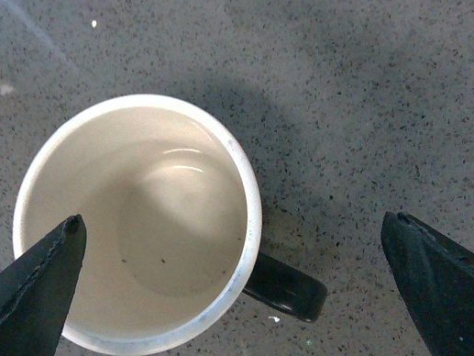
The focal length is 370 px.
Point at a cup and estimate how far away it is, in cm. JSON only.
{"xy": [138, 223], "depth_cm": 22.4}
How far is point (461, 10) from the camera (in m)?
0.241
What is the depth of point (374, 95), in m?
0.231
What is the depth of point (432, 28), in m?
0.240
